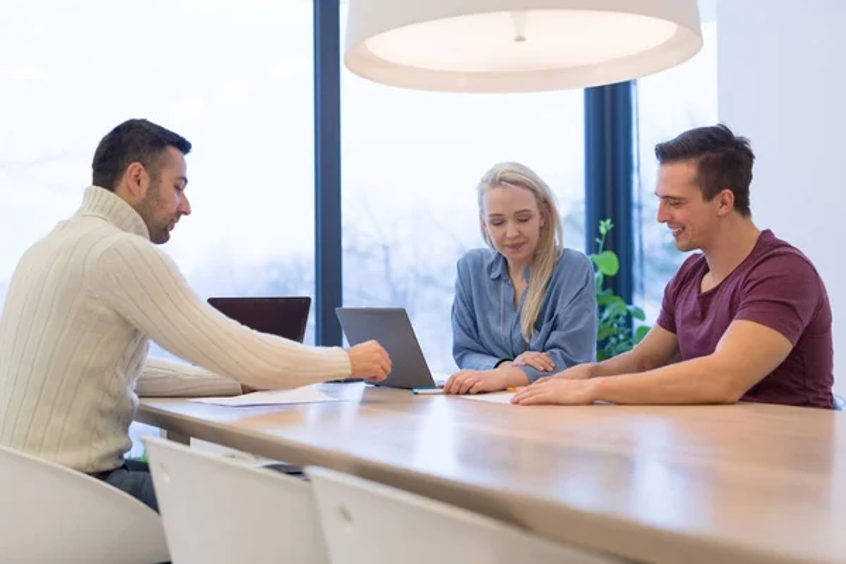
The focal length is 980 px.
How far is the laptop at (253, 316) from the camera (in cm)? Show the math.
Edges: (207, 302), (311, 302)
True span ≈ 28.9 cm
Span in the image = 311 − 207 = 104 px
Depth = focal length × true span / span in the image = 980 × 28.9 / 104 = 272.3 cm
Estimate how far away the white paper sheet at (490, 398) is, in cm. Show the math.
Edges: (460, 397), (512, 397)
True span ≈ 12.0 cm
Span in the image = 512 − 460 = 52 px
Depth = focal length × true span / span in the image = 980 × 12.0 / 52 = 226.2 cm
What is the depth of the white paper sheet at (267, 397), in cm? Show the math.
Edges: (198, 403), (337, 394)
True span ≈ 32.2 cm
Span in the image = √((337 − 198)² + (403 − 394)²) = 139 px
Depth = focal length × true span / span in the image = 980 × 32.2 / 139 = 227.0 cm
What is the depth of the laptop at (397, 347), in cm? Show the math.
Edges: (335, 309), (441, 386)
True span ≈ 33.8 cm
Span in the image = √((441 − 335)² + (386 − 309)²) = 131 px
Depth = focal length × true span / span in the image = 980 × 33.8 / 131 = 252.9 cm
